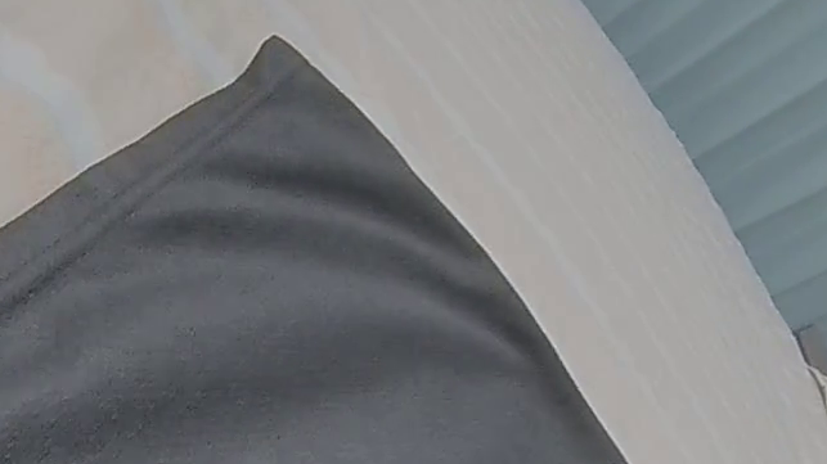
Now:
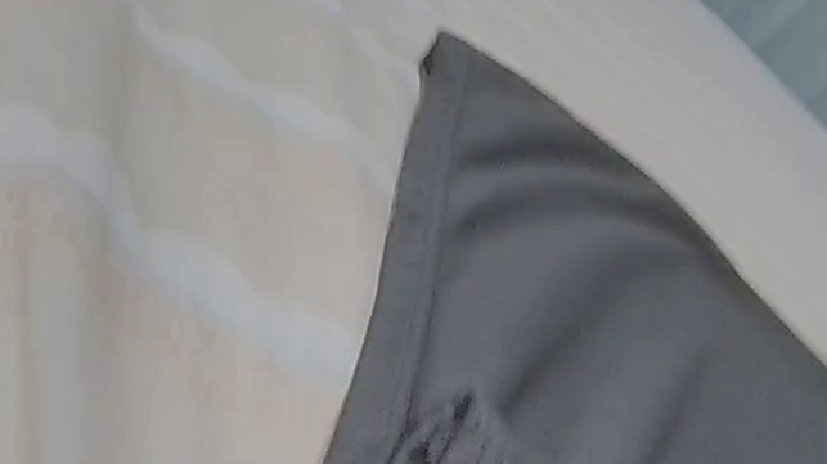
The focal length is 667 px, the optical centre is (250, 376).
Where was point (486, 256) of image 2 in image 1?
[178, 269]
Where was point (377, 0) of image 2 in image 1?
[240, 4]
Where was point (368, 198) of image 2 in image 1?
[45, 163]
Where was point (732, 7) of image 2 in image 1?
[727, 182]
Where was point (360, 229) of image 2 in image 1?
[6, 188]
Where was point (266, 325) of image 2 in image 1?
out of view
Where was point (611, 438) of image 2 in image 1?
out of view
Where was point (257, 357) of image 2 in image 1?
out of view
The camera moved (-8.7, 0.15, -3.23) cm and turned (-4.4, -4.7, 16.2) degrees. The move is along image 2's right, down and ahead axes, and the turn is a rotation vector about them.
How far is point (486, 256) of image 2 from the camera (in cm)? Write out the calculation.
Same point in image 1: (178, 269)
Lens distortion: too large to triangulate
Depth: about 20.0 cm
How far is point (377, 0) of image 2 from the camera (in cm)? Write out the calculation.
Same point in image 1: (240, 4)
Lens distortion: too large to triangulate
Depth: about 26.9 cm
